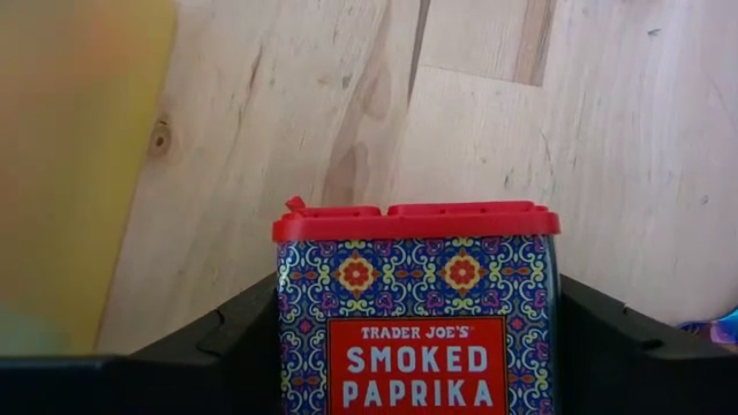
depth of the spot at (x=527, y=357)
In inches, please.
around 2.8 inches
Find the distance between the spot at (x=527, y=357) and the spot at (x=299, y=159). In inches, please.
around 3.6 inches
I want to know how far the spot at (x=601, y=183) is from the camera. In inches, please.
around 4.8 inches
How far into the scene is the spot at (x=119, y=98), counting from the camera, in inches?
around 4.3 inches
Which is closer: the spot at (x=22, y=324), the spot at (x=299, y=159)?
the spot at (x=22, y=324)
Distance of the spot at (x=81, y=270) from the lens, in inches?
around 4.2 inches
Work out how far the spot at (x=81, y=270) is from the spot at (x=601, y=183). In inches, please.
around 6.4 inches
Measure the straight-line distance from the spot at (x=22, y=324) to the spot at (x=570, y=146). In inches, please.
around 6.4 inches
